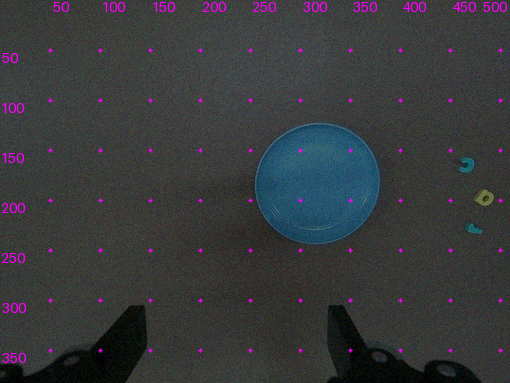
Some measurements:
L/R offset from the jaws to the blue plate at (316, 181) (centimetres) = right 10.7
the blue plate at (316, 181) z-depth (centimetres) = 50.8
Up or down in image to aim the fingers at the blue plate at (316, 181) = up
